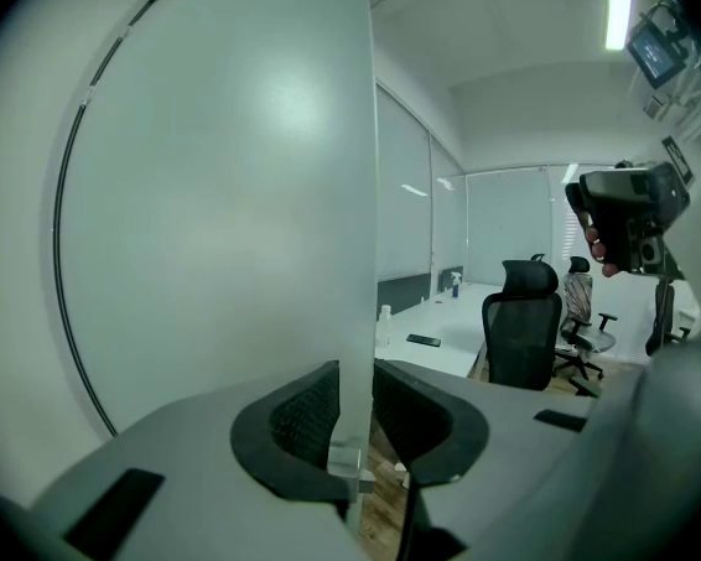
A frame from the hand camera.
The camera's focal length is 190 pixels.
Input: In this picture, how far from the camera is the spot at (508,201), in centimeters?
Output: 175.8 centimeters
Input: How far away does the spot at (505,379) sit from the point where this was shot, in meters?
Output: 0.585 meters
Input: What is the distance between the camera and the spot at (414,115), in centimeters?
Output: 114.2 centimeters
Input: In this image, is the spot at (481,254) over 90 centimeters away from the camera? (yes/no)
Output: yes
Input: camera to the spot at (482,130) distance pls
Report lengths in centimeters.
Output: 170.7 centimeters
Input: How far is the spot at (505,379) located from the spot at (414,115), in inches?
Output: 71.7 inches
